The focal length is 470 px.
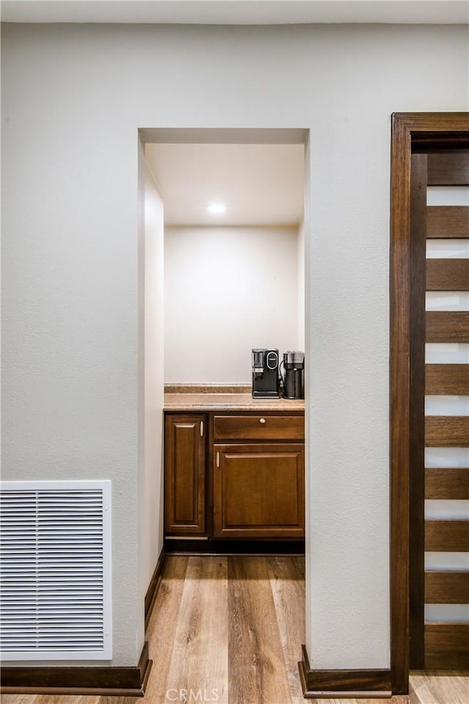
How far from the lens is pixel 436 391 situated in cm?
197

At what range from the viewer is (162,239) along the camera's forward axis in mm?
3104

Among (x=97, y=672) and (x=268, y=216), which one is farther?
(x=268, y=216)

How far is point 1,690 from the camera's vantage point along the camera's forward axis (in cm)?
187

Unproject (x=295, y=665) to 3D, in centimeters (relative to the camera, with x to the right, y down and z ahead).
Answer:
(27, 136, 206)

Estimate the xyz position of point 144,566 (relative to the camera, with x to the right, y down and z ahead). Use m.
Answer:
(-0.43, 1.04, 2.29)

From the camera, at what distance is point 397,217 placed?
73.5 inches

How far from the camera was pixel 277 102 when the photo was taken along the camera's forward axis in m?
1.87

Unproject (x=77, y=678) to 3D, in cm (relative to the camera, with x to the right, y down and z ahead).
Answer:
(-62, 130, 188)

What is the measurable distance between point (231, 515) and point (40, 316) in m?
1.94

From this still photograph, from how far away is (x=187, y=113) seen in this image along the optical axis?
1.87 metres

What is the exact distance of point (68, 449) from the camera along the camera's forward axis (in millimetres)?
1915

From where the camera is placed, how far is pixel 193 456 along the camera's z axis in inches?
126

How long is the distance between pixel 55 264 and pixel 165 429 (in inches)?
62.9

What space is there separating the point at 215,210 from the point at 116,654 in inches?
112

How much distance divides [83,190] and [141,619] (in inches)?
69.3

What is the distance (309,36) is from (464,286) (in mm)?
1174

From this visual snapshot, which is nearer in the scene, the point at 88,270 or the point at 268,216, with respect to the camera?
the point at 88,270

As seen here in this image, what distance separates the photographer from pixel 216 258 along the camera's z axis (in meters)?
4.02

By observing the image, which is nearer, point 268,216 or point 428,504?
point 428,504

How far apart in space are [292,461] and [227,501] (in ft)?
1.67
